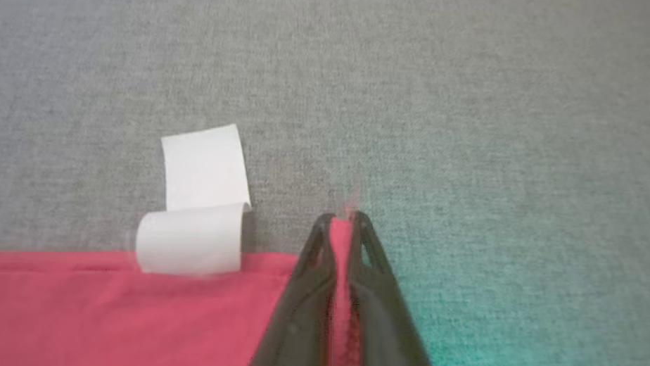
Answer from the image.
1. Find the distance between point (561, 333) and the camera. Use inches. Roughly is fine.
4
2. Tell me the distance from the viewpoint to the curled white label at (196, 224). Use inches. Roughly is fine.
4
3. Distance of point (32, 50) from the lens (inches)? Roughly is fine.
6
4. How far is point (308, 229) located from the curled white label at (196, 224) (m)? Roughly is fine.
0.03
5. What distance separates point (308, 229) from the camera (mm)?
109
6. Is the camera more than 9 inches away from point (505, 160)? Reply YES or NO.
NO.
